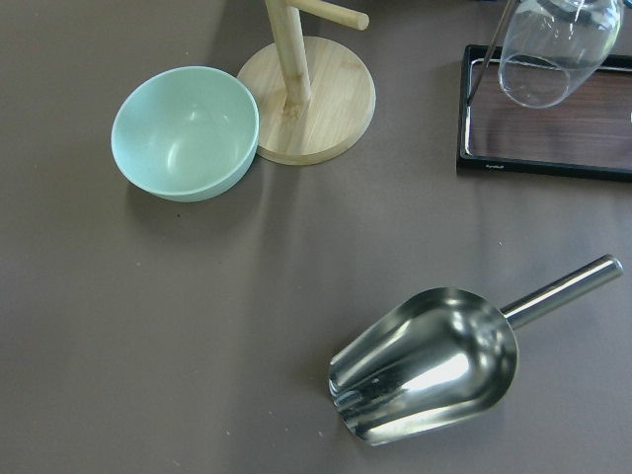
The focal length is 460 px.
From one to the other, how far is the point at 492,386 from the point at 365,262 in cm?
14.3

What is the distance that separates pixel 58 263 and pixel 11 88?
0.230 m

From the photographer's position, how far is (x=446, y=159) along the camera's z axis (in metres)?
0.441

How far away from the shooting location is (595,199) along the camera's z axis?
41.6cm

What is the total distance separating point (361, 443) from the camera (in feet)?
1.190

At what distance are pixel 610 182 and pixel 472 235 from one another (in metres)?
0.140

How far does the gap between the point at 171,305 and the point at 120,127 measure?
170 mm

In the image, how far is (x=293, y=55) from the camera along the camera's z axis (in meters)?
0.398

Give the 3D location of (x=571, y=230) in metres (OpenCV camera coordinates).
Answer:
(0.227, -0.004, 0.408)

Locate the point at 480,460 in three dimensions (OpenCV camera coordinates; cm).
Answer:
(12.6, 17.4, 35.3)

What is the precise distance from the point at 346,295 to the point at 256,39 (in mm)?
306

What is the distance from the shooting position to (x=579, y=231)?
0.407m

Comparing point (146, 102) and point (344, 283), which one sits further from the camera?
point (146, 102)

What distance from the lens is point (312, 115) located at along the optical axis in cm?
45.6

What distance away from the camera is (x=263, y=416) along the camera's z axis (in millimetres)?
375

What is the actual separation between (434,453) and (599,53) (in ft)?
1.094

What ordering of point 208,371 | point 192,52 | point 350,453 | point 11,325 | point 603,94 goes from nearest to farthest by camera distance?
1. point 350,453
2. point 208,371
3. point 11,325
4. point 603,94
5. point 192,52

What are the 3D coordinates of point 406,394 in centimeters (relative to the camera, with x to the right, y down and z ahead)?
(6.9, 12.3, 35.3)

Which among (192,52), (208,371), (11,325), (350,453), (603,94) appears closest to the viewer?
(350,453)

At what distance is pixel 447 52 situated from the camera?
484 millimetres

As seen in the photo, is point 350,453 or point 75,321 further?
point 75,321

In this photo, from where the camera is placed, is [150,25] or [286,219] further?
[150,25]

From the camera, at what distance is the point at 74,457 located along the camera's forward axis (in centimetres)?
37.5
